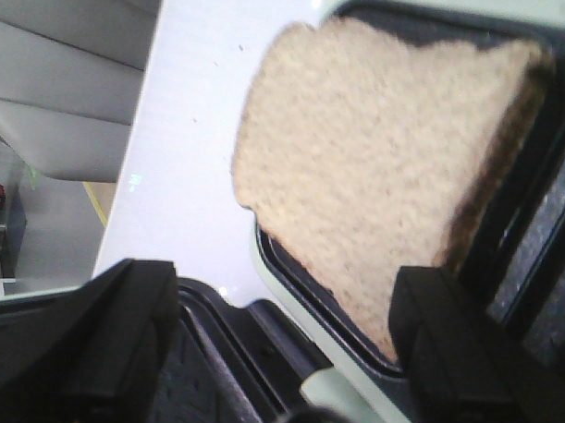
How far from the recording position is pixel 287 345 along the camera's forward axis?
21.4 centimetres

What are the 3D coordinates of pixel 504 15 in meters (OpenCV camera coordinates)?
(0.076, -0.067, 0.153)

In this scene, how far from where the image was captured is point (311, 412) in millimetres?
184

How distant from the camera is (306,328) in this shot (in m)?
0.22

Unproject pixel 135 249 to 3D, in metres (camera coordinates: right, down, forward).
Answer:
(-0.168, 0.044, 0.526)

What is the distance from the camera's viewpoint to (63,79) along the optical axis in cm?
92.1

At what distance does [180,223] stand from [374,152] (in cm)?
30.8

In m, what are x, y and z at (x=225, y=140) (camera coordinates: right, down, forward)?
(-0.051, -0.062, 0.398)

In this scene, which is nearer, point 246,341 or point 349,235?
point 349,235

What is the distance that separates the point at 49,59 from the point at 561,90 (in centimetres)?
98.0

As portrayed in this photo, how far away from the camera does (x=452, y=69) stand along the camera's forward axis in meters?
0.15

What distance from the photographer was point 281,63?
22.1cm

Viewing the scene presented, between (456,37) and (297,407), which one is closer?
(456,37)

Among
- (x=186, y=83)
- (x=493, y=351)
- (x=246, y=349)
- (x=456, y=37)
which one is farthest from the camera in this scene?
(x=186, y=83)

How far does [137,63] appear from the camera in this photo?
971 millimetres

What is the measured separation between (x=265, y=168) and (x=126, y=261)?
0.410 feet

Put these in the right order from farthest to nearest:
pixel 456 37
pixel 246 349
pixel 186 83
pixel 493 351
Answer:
pixel 186 83
pixel 246 349
pixel 456 37
pixel 493 351

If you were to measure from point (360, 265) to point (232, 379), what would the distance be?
0.240ft

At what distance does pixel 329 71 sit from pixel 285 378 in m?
0.13

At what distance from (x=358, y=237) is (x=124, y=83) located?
923mm

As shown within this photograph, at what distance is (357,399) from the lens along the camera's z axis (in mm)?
190

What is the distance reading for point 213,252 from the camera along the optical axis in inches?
15.71

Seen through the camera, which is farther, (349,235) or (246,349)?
(246,349)
